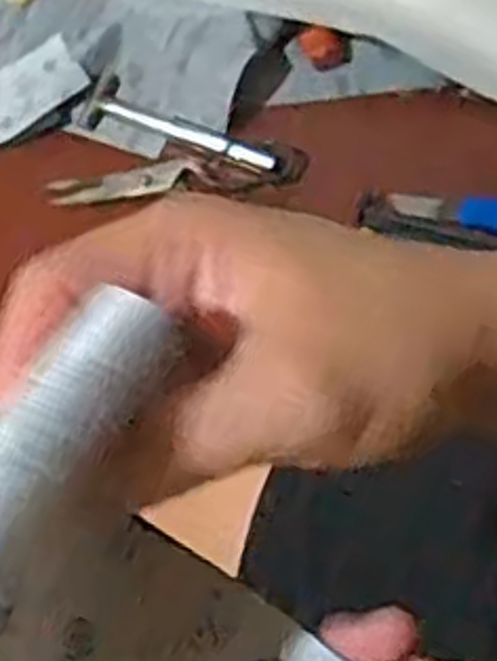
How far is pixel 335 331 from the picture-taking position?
0.937 feet

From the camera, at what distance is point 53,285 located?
0.947 feet

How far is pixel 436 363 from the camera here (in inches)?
11.49

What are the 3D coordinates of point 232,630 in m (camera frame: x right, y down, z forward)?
(-0.005, 0.089, 0.352)

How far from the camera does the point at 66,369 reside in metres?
0.260

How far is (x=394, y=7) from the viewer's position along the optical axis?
96.2 centimetres

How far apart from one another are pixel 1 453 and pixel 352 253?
0.104 metres

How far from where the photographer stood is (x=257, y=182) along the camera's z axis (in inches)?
38.19

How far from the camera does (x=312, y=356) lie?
28.4 cm

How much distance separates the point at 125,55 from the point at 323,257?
0.734 metres

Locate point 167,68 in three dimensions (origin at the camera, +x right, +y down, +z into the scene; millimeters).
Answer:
(-67, -218, 981)

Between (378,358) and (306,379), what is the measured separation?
0.060 ft

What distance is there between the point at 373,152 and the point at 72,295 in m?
0.723

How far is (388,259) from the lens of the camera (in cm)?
30.0

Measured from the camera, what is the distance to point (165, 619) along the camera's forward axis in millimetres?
346

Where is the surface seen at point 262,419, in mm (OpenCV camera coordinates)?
(3, 21, 280)
